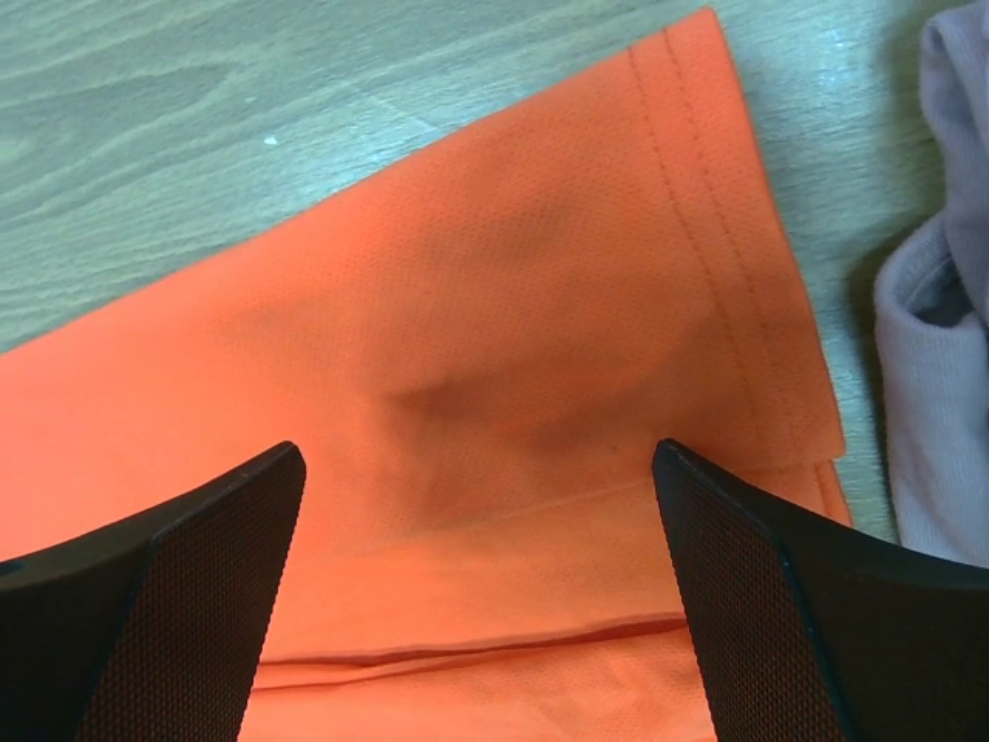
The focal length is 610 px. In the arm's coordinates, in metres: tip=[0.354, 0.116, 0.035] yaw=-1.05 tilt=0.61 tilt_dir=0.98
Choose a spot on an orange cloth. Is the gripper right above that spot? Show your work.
Orange cloth: pixel (475, 336)
Where the gripper would land: (488, 435)
Gap right in the image ≈ -0.003 m
Gap up in the image ≈ 0.027 m
Image right, in the arm's axes = (cos(yaw), sin(yaw)) = (cos(-1.05), sin(-1.05)) = (0.498, -0.867)
Image up, in the arm's axes = (-sin(yaw), cos(yaw)) = (0.867, 0.498)
Move = gap right × image right + gap up × image up = -0.003 × (0.498, -0.867) + 0.027 × (0.867, 0.498) = (0.022, 0.016) m
New position = tip + move = (0.354, 0.116) + (0.022, 0.016) = (0.376, 0.132) m
Length of the move = √(0.022² + 0.016²) = 0.027 m
Lined up (within 0.02 m)? 0.027 ≥ 0.02, so no
